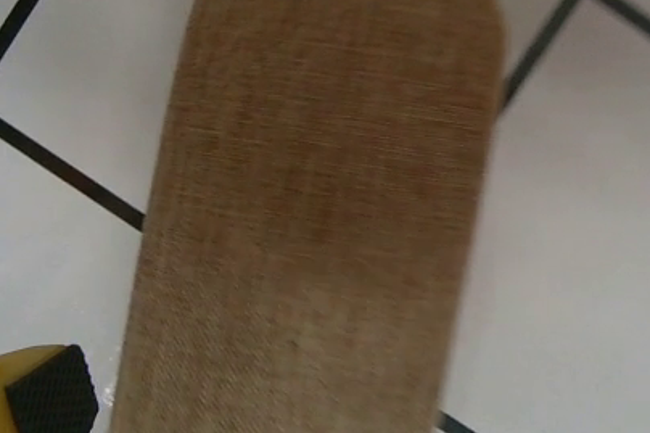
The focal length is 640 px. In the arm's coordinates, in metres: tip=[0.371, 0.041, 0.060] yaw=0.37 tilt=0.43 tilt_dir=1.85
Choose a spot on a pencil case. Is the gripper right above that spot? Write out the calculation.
Pencil case: pixel (329, 210)
Going straight down, the gripper lands at: (393, 330)
Offset right in the picture ≈ -0.012 m
Offset up in the picture ≈ 0.023 m
Picture right, in the arm's axes = (cos(yaw), sin(yaw)) = (cos(0.37), sin(0.37)) = (0.932, 0.362)
Picture up, in the arm's axes = (-sin(yaw), cos(yaw)) = (-0.362, 0.932)
Move = offset right × picture right + offset up × picture up = -0.012 × (0.932, 0.362) + 0.023 × (-0.362, 0.932) = (-0.020, 0.017) m
Goal = tip + move = (0.371, 0.041) + (-0.020, 0.017) = (0.351, 0.058) m
Distance to move = √((-0.020)² + 0.017²) = 0.026 m
Lined up (within 0.02 m)? 0.026 ≥ 0.02, so no
